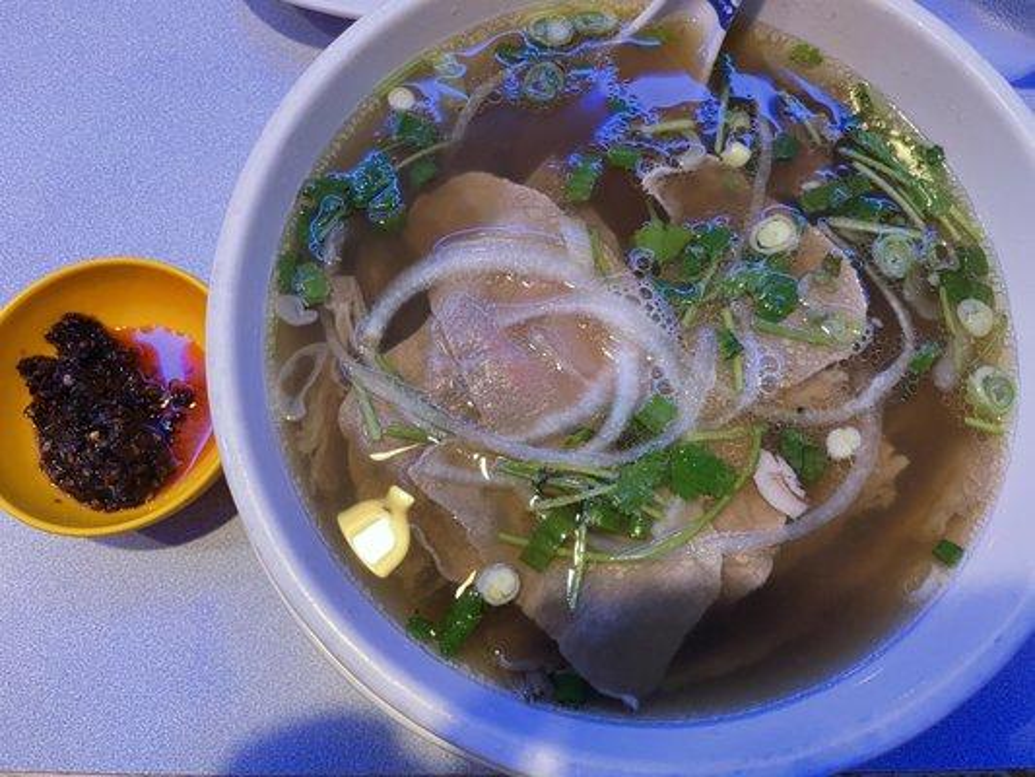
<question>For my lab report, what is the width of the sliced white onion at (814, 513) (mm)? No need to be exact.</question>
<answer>5</answer>
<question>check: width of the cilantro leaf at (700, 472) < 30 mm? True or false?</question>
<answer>true</answer>
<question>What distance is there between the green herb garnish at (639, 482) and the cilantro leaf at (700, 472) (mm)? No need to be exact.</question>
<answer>16</answer>
